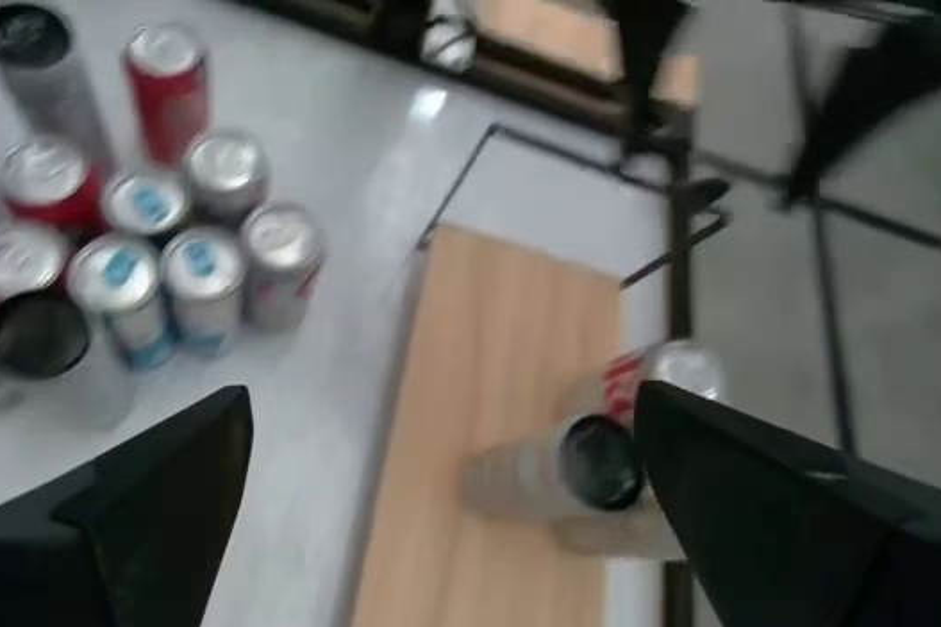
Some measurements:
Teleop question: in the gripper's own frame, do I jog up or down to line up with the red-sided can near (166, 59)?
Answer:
up
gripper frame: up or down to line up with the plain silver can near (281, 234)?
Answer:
down
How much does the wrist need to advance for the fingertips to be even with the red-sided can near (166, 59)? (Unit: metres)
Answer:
about 0.376 metres
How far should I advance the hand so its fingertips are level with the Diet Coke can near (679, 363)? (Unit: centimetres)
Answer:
about 28.1 centimetres
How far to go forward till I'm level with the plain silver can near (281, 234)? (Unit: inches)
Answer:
about 12.3 inches
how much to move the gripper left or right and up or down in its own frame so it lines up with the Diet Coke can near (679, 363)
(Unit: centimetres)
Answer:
19.7 centimetres right, 11.7 centimetres down
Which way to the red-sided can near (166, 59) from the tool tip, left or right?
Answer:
left
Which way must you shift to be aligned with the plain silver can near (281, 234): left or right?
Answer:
left
